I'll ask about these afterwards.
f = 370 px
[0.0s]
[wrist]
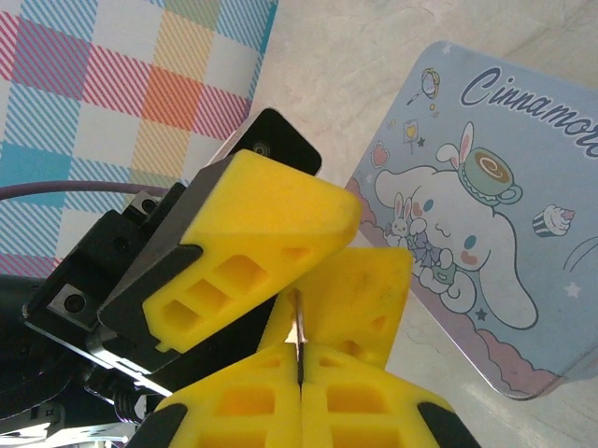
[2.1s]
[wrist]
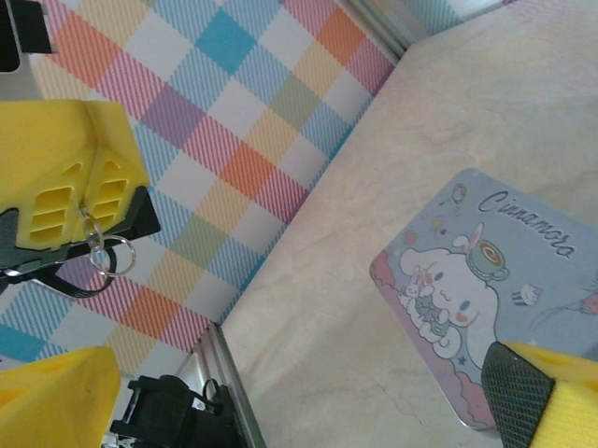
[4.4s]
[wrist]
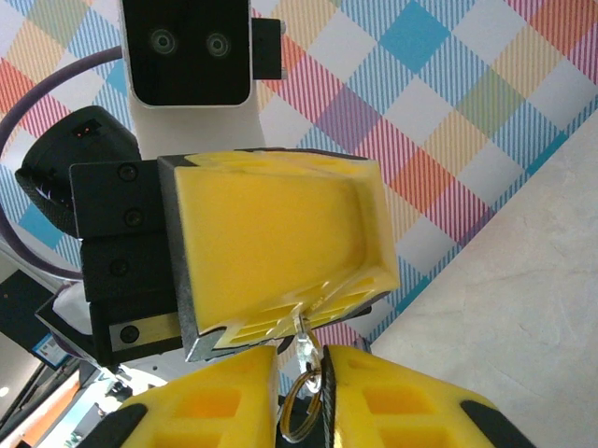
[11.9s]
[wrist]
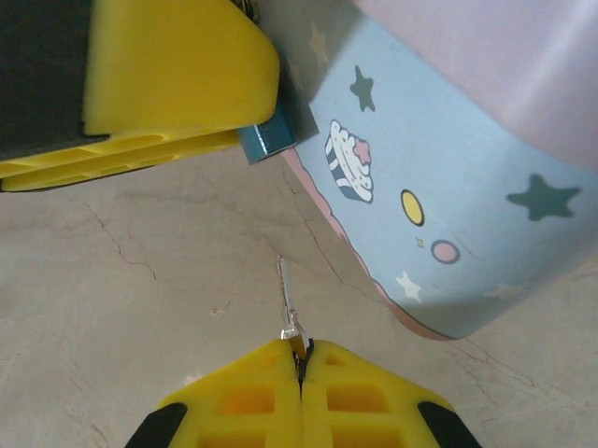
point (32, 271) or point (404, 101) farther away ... point (32, 271)
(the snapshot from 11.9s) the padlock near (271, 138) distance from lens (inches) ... 3.0
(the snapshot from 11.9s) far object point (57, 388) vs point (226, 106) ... point (57, 388)
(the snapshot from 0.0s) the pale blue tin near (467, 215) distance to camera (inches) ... 7.6
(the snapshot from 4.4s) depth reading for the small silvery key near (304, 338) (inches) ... 3.6
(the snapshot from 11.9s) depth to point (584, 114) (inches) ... 1.3
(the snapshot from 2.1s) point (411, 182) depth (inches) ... 19.6
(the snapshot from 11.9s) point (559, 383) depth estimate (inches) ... 4.2
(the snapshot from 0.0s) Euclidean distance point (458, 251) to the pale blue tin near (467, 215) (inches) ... 0.8
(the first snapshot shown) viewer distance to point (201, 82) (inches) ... 25.4
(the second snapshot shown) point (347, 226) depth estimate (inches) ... 22.2
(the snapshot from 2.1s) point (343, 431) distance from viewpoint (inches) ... 14.2
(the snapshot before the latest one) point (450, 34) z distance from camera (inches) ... 24.4
